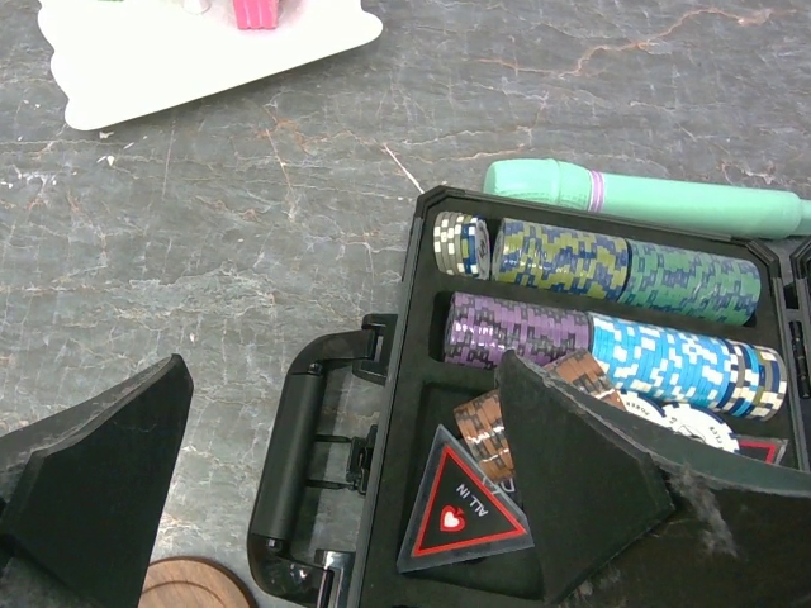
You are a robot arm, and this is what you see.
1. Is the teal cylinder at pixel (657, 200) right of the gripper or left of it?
right
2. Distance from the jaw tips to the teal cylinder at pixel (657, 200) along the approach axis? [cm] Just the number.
18.9
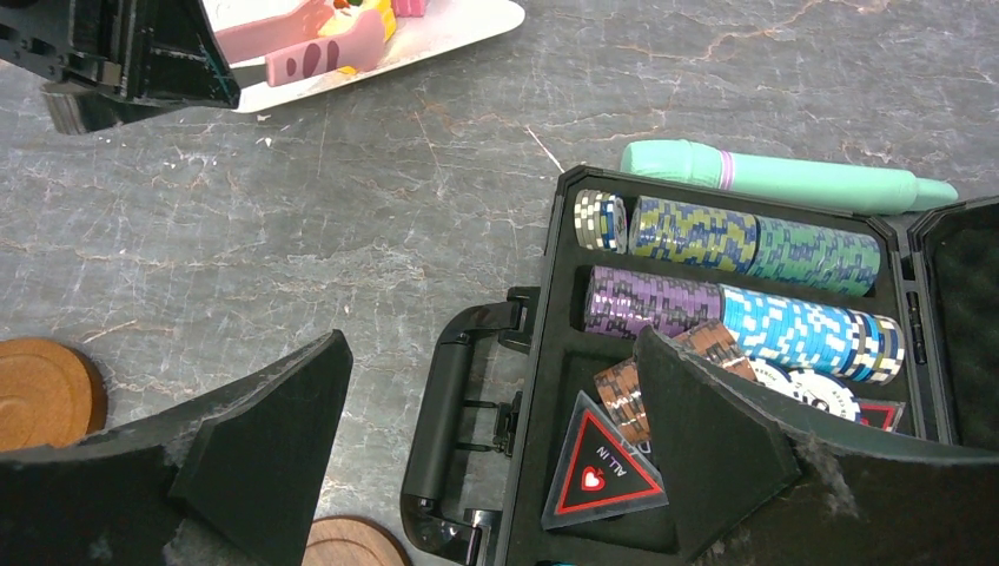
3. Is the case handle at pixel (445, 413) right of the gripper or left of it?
left
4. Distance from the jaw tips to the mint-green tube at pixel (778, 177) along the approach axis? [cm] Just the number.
19.1
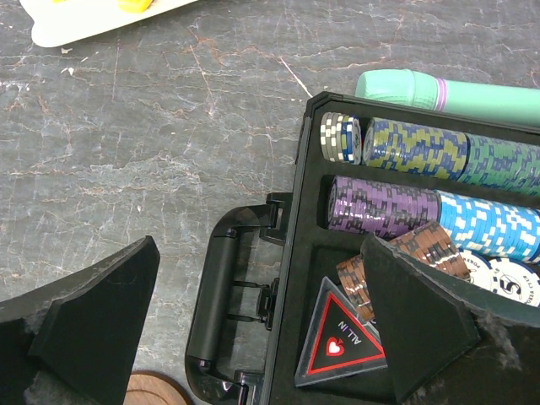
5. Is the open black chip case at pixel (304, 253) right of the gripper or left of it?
right
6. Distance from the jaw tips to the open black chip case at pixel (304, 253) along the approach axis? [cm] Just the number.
4.8
